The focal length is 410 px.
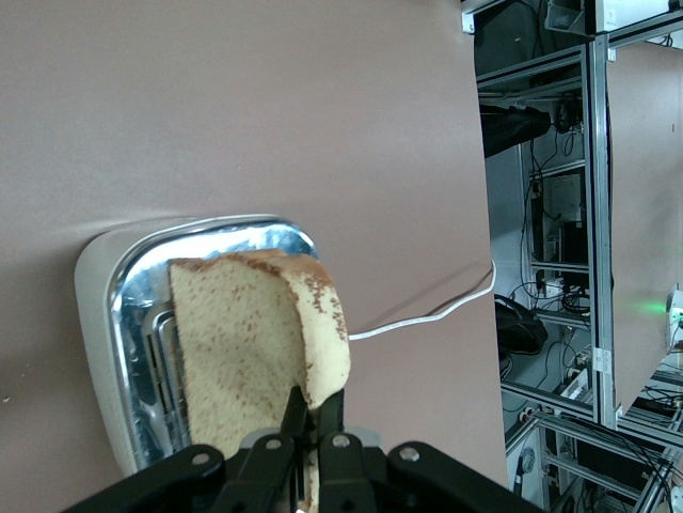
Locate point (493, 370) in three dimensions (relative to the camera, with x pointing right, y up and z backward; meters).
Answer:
(0.300, -0.225, -0.825)

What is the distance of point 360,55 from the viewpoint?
564 mm

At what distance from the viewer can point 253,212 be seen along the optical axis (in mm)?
476

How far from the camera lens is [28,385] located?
0.35 metres

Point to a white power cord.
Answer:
(429, 319)

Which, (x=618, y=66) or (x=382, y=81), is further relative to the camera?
(x=618, y=66)

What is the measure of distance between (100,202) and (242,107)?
182mm

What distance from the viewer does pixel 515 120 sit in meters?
1.37

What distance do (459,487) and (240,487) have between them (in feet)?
0.16

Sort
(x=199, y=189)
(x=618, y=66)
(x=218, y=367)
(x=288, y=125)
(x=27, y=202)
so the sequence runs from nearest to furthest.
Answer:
(x=218, y=367) < (x=27, y=202) < (x=199, y=189) < (x=288, y=125) < (x=618, y=66)

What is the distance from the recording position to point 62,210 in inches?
14.17

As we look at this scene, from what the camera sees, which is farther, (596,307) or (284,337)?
(596,307)

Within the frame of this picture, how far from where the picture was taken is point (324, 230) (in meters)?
0.54

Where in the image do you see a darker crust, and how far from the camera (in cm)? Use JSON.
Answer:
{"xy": [311, 280], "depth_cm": 14.7}

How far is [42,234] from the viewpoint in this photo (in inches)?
13.85

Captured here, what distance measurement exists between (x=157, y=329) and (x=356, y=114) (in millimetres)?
420

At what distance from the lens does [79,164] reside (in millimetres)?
366

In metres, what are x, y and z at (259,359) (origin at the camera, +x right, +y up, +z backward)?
(-0.034, -0.041, -0.166)

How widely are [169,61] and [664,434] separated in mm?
1616
